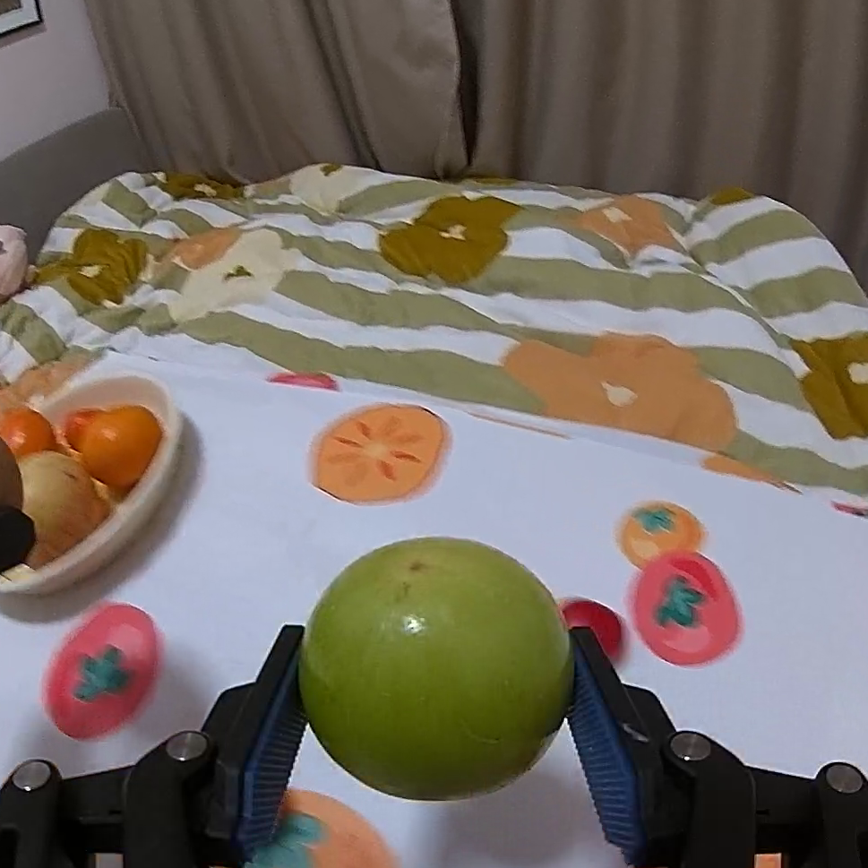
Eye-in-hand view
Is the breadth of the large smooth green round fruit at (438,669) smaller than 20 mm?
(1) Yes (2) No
(2) No
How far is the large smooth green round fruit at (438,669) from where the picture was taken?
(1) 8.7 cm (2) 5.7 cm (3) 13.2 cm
(1) 8.7 cm
